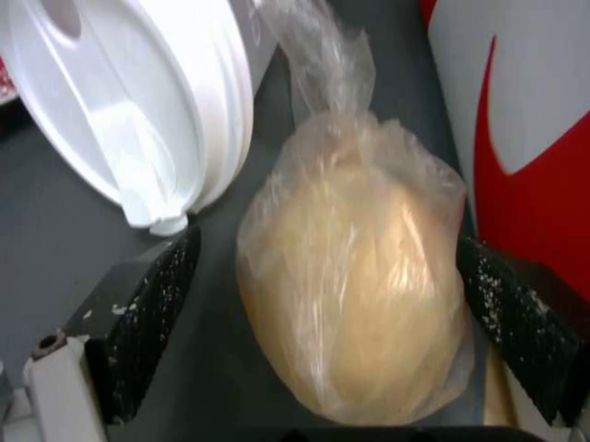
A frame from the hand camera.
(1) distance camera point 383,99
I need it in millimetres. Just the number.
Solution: 203
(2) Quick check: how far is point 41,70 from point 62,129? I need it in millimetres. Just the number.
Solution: 17
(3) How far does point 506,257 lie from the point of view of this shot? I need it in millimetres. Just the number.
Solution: 96
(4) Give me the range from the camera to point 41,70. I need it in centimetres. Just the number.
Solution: 9.9
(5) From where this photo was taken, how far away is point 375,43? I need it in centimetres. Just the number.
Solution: 23.0
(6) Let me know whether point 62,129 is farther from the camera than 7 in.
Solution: No
